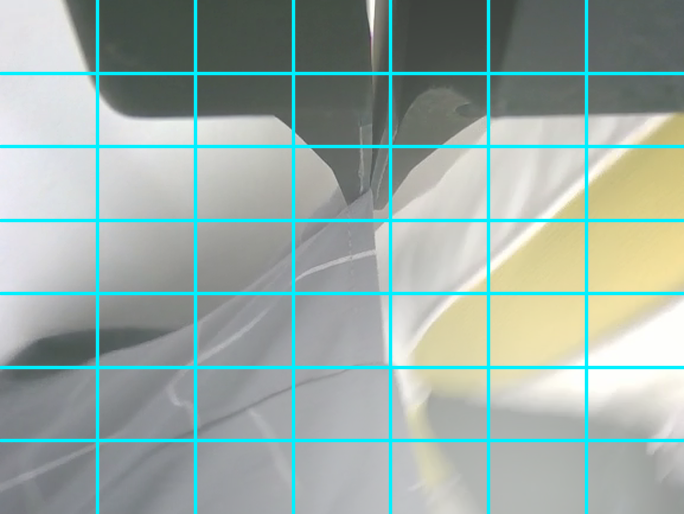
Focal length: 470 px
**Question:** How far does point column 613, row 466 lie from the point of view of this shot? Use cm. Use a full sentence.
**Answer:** The z-distance from the camera to point column 613, row 466 is 12.7cm.

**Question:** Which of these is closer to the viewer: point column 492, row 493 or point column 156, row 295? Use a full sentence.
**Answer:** Checking point column 492, row 493 against point column 156, row 295, the one with less depth is point column 492, row 493.

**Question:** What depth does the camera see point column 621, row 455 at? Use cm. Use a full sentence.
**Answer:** The range from the camera to point column 621, row 455 is 12.7cm.

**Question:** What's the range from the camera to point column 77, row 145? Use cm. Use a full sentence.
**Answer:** The estimated depth of point column 77, row 145 from the camera is 19.0cm.

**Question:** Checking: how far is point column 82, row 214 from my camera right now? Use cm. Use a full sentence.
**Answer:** The depth at point column 82, row 214 is 20.5cm.

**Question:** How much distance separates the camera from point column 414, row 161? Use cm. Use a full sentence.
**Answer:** The camera sees point column 414, row 161 at a depth of 10.1cm.

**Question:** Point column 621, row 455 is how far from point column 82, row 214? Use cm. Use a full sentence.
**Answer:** The direct distance between point column 82, row 214 and point column 621, row 455 works out to 22.0cm.

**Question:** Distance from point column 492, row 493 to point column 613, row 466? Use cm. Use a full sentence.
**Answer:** The estimated distance from point column 492, row 493 to point column 613, row 466 is 3.5cm.

